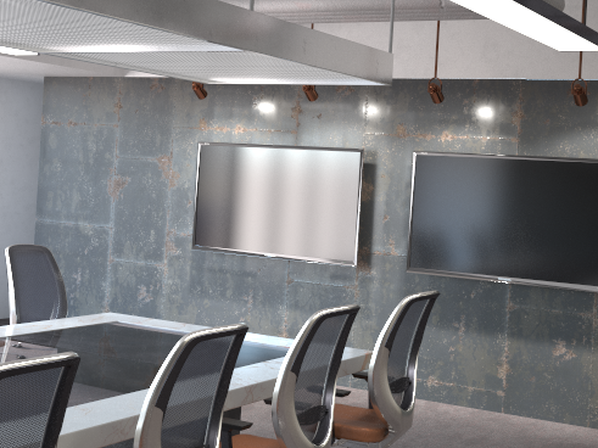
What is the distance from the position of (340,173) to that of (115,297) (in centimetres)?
267

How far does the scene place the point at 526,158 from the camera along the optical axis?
807 cm

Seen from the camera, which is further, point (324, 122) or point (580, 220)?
point (324, 122)

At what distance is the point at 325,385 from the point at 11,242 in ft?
24.1

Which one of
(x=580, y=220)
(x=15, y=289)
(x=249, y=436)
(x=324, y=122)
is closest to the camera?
(x=249, y=436)

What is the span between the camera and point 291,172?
9044 mm

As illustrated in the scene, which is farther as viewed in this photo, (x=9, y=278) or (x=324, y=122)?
(x=324, y=122)

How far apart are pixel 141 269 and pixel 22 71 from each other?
2.19 metres

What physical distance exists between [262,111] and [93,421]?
5.57 meters

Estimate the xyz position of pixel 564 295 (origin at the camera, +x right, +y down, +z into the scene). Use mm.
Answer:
(1961, 523, 8085)

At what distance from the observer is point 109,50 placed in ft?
18.2

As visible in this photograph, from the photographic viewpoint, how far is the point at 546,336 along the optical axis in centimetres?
815

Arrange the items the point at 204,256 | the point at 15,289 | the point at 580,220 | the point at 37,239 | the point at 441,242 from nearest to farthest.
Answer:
1. the point at 15,289
2. the point at 580,220
3. the point at 441,242
4. the point at 204,256
5. the point at 37,239

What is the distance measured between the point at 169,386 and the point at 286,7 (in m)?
3.97

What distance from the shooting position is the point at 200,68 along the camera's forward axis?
6418 mm

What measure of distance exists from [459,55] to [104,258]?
391 centimetres

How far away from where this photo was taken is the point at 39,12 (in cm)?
436

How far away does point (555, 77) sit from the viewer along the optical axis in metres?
8.09

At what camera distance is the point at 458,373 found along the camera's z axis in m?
8.49

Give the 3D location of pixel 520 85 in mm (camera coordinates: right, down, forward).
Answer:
(1684, -1053, 8216)

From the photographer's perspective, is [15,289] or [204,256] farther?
[204,256]

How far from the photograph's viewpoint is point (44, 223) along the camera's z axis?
34.6 feet

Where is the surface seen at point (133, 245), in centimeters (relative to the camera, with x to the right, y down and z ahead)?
(-154, 20, 1001)
